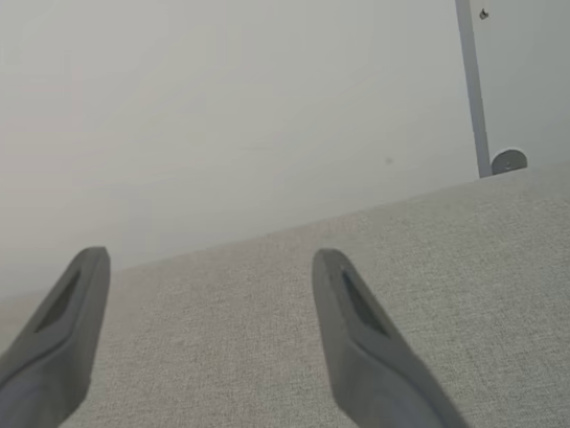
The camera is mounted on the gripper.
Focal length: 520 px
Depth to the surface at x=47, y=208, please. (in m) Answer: Estimated at 0.662 m.
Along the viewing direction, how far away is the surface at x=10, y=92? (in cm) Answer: It's roughly 59.0 cm from the lens.
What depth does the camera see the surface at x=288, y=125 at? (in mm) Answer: Roughly 629 mm from the viewpoint.
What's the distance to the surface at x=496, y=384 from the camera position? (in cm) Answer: It's about 26.2 cm away.
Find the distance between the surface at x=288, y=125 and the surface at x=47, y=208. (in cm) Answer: It's about 34.2 cm.
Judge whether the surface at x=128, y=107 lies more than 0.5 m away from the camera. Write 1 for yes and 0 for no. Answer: 1
